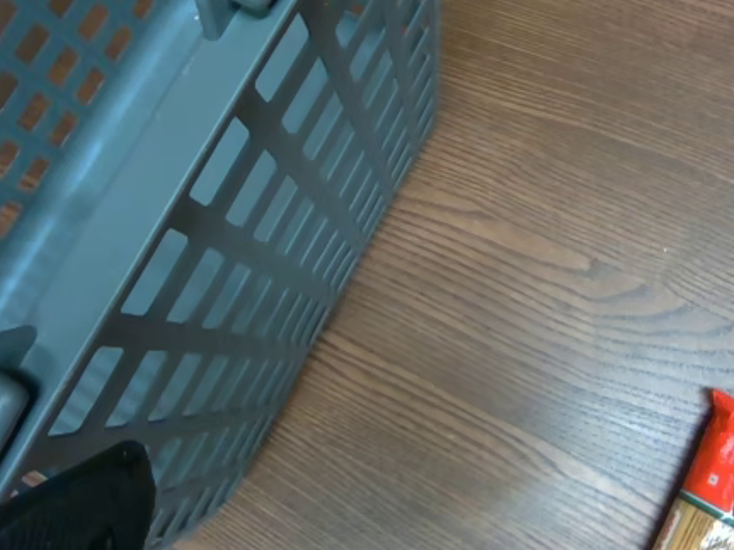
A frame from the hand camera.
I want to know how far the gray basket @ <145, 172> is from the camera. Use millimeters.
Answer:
123mm
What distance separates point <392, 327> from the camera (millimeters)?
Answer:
383mm
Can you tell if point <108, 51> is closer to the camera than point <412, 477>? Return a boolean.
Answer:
False
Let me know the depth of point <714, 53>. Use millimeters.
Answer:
368mm
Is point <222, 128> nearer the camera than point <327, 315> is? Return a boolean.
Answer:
True
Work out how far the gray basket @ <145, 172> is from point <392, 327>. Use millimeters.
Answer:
274mm
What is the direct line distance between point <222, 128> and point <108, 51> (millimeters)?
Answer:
354mm
